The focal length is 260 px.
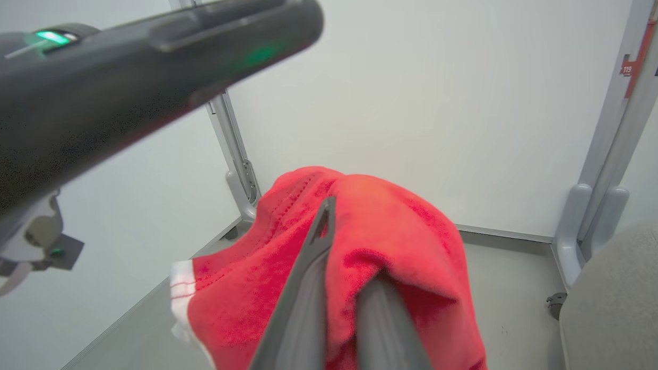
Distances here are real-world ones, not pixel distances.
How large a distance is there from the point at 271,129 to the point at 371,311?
2.765 feet

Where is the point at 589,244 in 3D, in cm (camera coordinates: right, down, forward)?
(60.7, 13.8, 58.0)

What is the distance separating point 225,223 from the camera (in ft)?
2.83

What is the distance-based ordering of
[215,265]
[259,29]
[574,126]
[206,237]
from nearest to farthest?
[259,29] → [215,265] → [574,126] → [206,237]

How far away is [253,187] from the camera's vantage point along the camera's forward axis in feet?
3.32

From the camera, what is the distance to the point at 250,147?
935mm

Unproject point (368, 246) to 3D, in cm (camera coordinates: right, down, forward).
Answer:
(1.1, 1.7, 7.0)

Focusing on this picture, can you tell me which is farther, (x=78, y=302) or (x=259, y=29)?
(x=78, y=302)

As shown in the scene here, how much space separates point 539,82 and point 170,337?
3.356 feet

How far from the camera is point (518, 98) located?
0.54 m

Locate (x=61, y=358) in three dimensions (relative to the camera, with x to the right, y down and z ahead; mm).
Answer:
(-557, 362, 507)

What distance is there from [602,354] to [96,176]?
0.88 metres

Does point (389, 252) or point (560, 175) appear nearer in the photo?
point (389, 252)

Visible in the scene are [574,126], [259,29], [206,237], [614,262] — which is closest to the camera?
[259,29]

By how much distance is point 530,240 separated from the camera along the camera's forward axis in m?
0.74

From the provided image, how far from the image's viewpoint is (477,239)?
77.2 cm

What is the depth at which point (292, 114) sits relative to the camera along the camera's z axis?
31.23 inches

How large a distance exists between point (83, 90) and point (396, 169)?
725 mm

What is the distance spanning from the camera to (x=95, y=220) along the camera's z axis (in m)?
0.55

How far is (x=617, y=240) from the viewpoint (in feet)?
1.13

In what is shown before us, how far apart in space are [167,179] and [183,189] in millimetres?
52

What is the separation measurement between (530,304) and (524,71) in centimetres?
50.9
